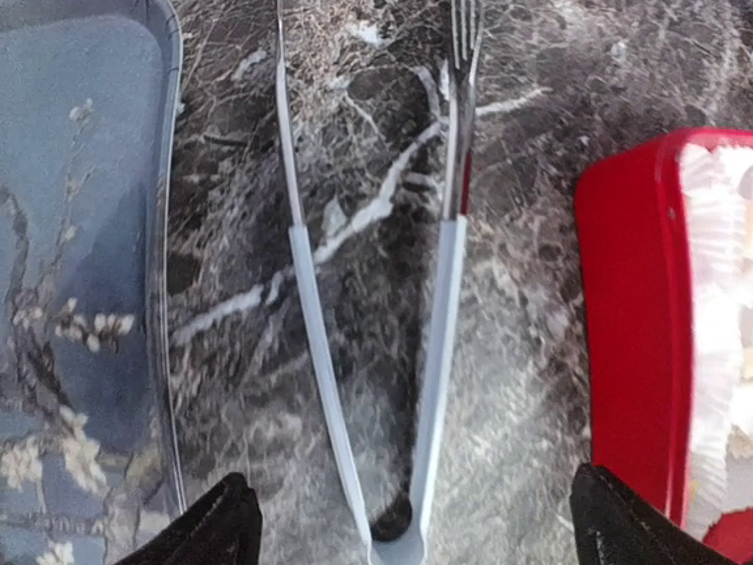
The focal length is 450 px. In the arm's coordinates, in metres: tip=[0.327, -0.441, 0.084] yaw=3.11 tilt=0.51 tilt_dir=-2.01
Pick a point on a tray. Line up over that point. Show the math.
Tray: at (92, 47)
Where the gripper would land: (377, 417)
Error right in the image ≈ -0.116 m
Error up in the image ≈ 0.141 m
Image right, in the arm's axes = (cos(yaw), sin(yaw)) = (cos(3.11), sin(3.11)) = (-1.000, 0.032)
Image up, in the arm's axes = (-sin(yaw), cos(yaw)) = (-0.032, -1.000)
Move = error right × image right + error up × image up = -0.116 × (-1.000, 0.032) + 0.141 × (-0.032, -1.000) = (0.111, -0.145) m
New position = tip + move = (0.327, -0.441) + (0.111, -0.145) = (0.438, -0.586) m
Distance to move = √(0.111² + (-0.145)²) = 0.183 m
Lined up before the move (within 0.02 m)? 0.183 ≥ 0.02, so no
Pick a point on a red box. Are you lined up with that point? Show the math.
Red box: at (629, 198)
Where the gripper would land: (377, 417)
Error right in the image ≈ 0.082 m
Error up in the image ≈ 0.076 m
Image right, in the arm's axes = (cos(yaw), sin(yaw)) = (cos(3.11), sin(3.11)) = (-1.000, 0.032)
Image up, in the arm's axes = (-sin(yaw), cos(yaw)) = (-0.032, -1.000)
Move = error right × image right + error up × image up = 0.082 × (-1.000, 0.032) + 0.076 × (-0.032, -1.000) = (-0.084, -0.073) m
New position = tip + move = (0.327, -0.441) + (-0.084, -0.073) = (0.243, -0.514) m
Distance to move = √((-0.084)² + (-0.073)²) = 0.111 m
Lined up (within 0.02 m)? 0.111 ≥ 0.02, so no
